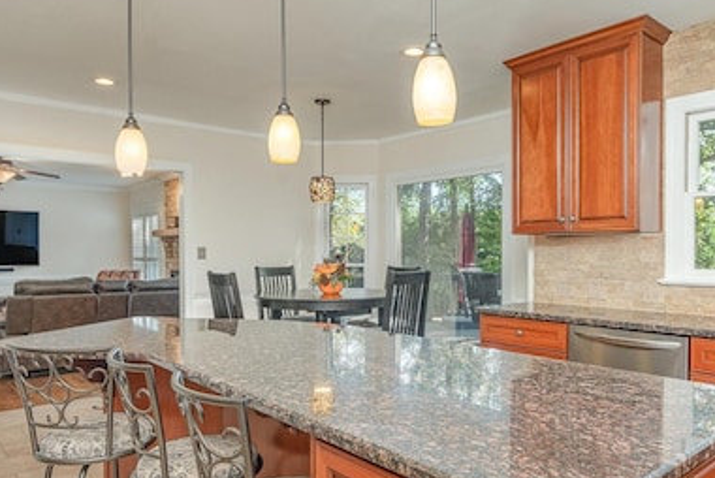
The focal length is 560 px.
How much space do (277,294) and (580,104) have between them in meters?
2.80

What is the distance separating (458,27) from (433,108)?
1625mm

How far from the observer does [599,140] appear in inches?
118

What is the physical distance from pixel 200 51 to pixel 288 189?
7.96ft

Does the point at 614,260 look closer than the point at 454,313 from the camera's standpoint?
Yes

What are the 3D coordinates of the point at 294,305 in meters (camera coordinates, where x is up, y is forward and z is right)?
(-0.46, 3.80, -0.41)

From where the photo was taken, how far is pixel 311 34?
330 cm

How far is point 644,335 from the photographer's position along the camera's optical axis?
8.18 feet

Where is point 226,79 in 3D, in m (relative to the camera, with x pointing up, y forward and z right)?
(1.09, 4.12, -0.88)

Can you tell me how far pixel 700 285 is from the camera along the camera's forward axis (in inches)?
112

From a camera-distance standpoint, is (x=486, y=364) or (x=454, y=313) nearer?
(x=486, y=364)

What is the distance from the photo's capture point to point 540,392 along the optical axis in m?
1.32

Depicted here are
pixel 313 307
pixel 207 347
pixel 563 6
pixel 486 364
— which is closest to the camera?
pixel 486 364

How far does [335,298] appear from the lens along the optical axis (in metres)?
3.94

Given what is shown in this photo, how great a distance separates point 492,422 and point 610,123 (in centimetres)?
239

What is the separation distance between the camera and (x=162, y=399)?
7.25 ft

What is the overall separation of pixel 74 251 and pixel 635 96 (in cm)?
1025

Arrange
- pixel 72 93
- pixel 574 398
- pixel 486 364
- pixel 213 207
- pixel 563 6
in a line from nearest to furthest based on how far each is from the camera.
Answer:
1. pixel 574 398
2. pixel 486 364
3. pixel 563 6
4. pixel 72 93
5. pixel 213 207

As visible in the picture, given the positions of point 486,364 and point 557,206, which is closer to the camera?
point 486,364

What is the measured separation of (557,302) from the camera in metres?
3.54

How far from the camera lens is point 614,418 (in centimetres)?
109

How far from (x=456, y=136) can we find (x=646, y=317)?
9.35 feet

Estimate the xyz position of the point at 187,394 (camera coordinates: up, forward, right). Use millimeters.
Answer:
(-345, 1263, -370)
